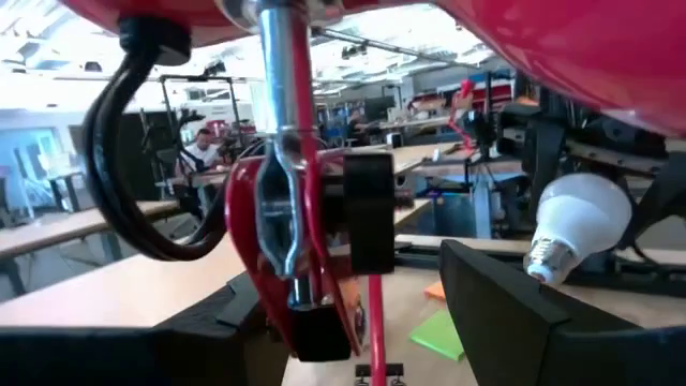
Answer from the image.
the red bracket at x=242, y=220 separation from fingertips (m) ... 0.052
